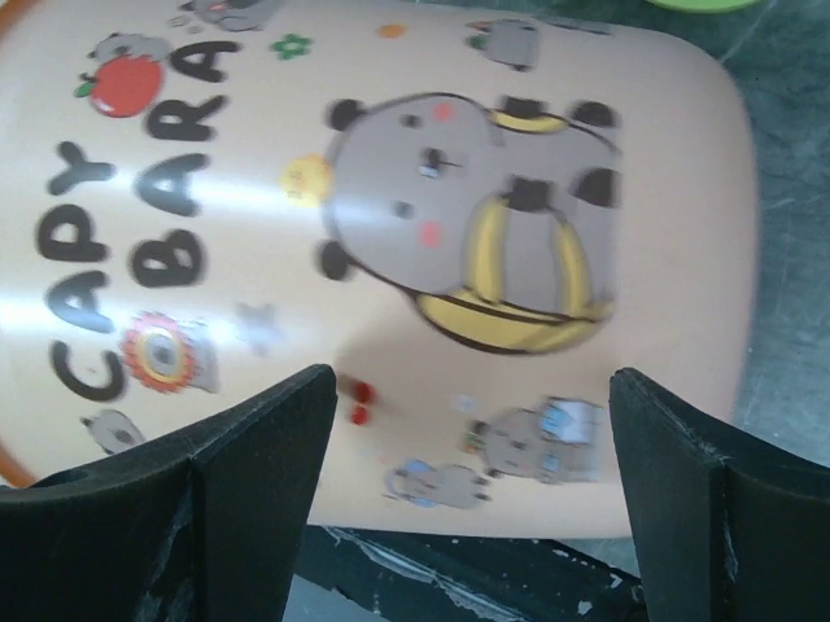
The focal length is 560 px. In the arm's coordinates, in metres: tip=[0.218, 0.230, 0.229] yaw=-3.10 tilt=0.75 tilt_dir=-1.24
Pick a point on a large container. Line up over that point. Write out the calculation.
Large container: at (409, 193)
Where the gripper would land: (472, 378)
Offset right in the picture ≈ -0.017 m
Offset up in the picture ≈ 0.049 m
Picture right, in the arm's axes = (cos(yaw), sin(yaw)) = (cos(-3.10), sin(-3.10)) = (-0.999, -0.042)
Picture up, in the arm's axes = (-sin(yaw), cos(yaw)) = (0.042, -0.999)
Move = offset right · picture right + offset up · picture up = -0.017 · (-0.999, -0.042) + 0.049 · (0.042, -0.999) = (0.019, -0.048) m
Target = tip + move = (0.218, 0.230) + (0.019, -0.048) = (0.237, 0.182) m
Distance to move = √(0.019² + (-0.048)²) = 0.052 m
Lined up before the move (within 0.02 m)? 0.052 ≥ 0.02, so no
